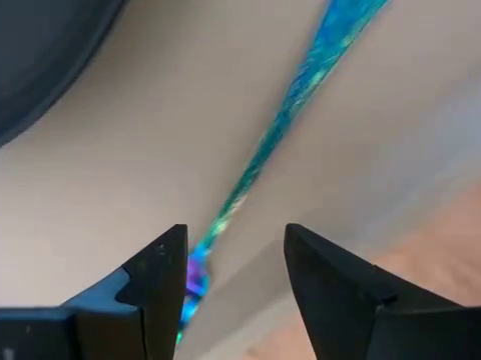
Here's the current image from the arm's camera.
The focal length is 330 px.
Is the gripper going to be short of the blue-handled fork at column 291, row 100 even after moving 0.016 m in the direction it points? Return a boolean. true
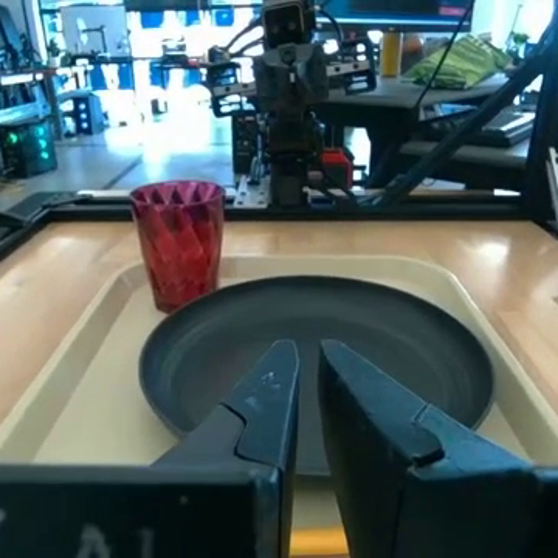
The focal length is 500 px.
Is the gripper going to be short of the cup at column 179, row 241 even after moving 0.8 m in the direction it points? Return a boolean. false
